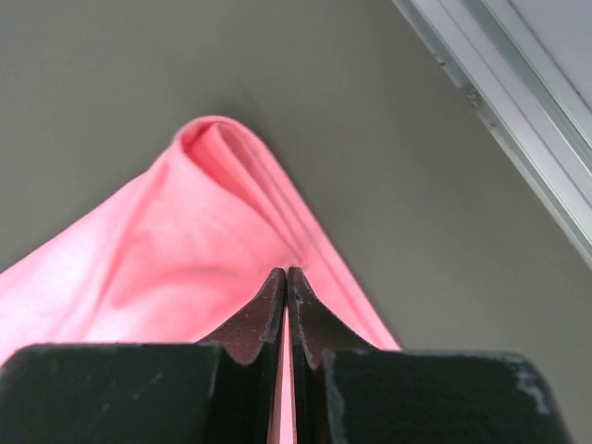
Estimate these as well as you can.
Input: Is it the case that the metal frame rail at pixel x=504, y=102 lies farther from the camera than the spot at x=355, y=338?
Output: Yes.
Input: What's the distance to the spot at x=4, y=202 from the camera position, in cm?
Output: 21.4cm.
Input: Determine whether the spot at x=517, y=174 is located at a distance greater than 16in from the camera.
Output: No.
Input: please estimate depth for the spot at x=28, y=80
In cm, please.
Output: 20.3cm.
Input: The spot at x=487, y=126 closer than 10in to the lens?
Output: Yes.
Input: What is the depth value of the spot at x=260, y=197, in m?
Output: 0.182m.
